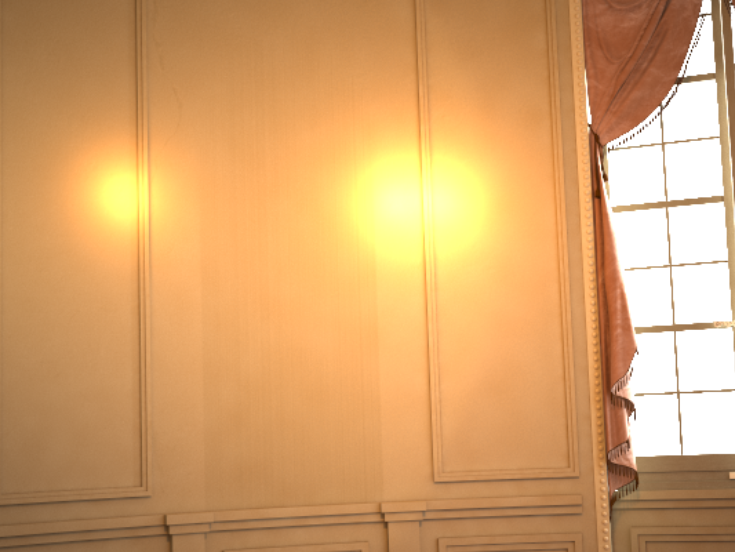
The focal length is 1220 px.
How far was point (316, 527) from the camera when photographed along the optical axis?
226 inches

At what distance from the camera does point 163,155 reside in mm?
5758

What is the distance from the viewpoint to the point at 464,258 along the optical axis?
5.99 m

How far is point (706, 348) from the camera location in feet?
19.4

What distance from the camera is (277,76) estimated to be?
5997 mm

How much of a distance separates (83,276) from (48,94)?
83 centimetres

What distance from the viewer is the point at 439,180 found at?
6.04 m

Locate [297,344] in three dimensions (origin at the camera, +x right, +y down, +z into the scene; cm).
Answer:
(-33, 33, 584)

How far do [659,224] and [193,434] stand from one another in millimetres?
2505

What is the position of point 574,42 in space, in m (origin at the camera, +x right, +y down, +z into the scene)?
(1.03, -1.16, 6.07)

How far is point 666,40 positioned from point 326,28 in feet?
5.48

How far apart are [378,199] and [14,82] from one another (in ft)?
5.77

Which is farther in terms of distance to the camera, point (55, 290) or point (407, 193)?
point (407, 193)

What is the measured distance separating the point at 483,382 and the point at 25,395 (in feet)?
6.94

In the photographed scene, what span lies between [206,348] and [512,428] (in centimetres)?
151

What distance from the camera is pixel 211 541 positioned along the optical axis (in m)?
5.60

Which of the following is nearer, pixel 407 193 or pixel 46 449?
pixel 46 449

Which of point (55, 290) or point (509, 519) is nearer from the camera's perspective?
point (55, 290)

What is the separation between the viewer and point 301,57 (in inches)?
238

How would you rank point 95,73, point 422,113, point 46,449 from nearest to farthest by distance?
point 46,449, point 95,73, point 422,113

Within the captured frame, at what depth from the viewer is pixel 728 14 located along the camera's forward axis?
5.93m

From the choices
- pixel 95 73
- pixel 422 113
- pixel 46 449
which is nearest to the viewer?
pixel 46 449

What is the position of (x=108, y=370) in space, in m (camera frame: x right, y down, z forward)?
(-1.16, 0.42, 5.51)
